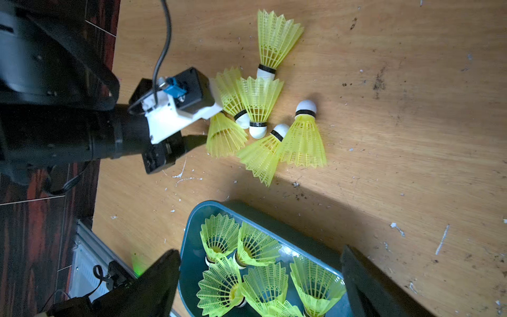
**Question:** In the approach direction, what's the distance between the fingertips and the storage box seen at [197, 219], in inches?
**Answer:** It's 5.3 in.

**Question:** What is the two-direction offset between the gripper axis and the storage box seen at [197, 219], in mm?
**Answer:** Move 86 mm left and 106 mm down.

